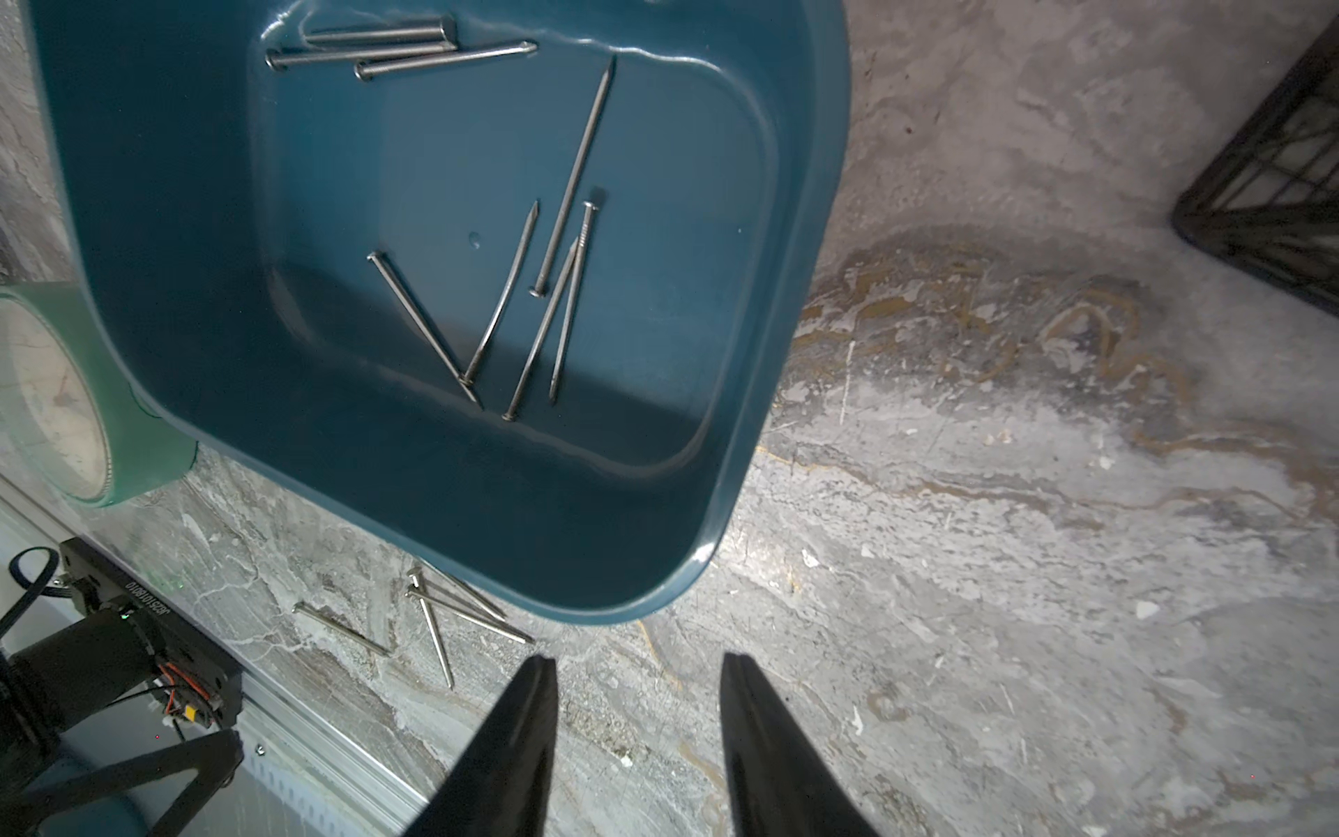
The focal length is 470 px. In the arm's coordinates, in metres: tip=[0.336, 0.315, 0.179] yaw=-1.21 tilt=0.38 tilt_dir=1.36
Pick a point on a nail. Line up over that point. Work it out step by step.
Nail: at (602, 91)
Where the gripper would land: (748, 455)
Offset right in the picture: about -0.059 m
Offset up in the picture: about 0.139 m
Picture right, in the arm's axes = (cos(yaw), sin(yaw)) = (cos(-1.21), sin(-1.21)) = (0.353, -0.936)
Picture up, in the arm's axes = (-sin(yaw), cos(yaw)) = (0.936, 0.353)
Move = offset right * picture right + offset up * picture up = -0.059 * (0.353, -0.936) + 0.139 * (0.936, 0.353) = (0.109, 0.104) m
Target = tip + move = (0.336, 0.315) + (0.109, 0.104) = (0.445, 0.419) m
Length of the move = sqrt(0.109^2 + 0.104^2) = 0.151 m
Lined up before the move (within 0.02 m)? 0.151 >= 0.02, so no
